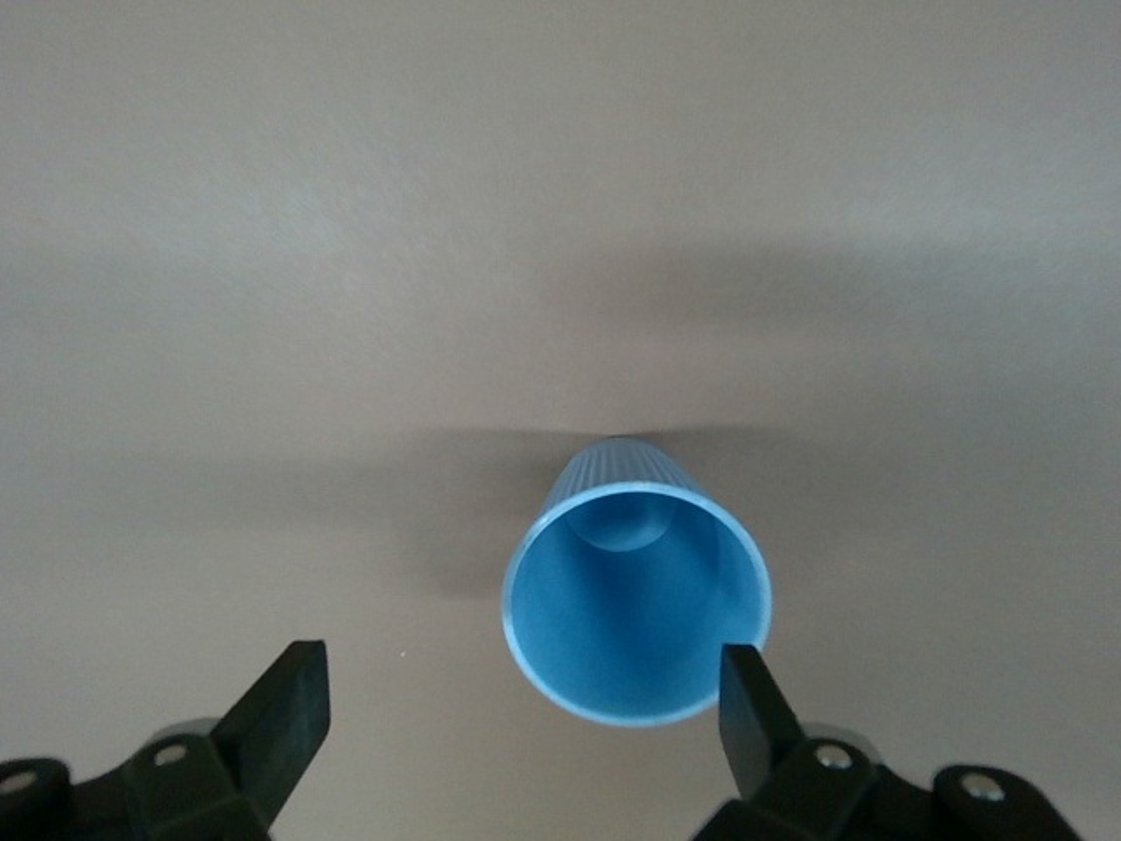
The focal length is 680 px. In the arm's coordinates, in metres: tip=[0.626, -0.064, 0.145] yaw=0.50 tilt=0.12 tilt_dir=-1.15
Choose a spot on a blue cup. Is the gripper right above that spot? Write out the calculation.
Blue cup: at (633, 577)
Where the gripper would land: (536, 580)
Offset right in the image ≈ 0.037 m
Offset up in the image ≈ -0.028 m
Image right, in the arm's axes = (cos(yaw), sin(yaw)) = (cos(0.50), sin(0.50)) = (0.878, 0.479)
Image up, in the arm's axes = (-sin(yaw), cos(yaw)) = (-0.479, 0.878)
Move = offset right * image right + offset up * image up = 0.037 * (0.878, 0.479) + (-0.028) * (-0.479, 0.878) = (0.046, -0.007) m
Goal = tip + move = (0.626, -0.064) + (0.046, -0.007) = (0.672, -0.071) m
Length of the move = sqrt(0.046^2 + (-0.007)^2) = 0.047 m
Lined up (within 0.02 m)? 0.047 >= 0.02, so no
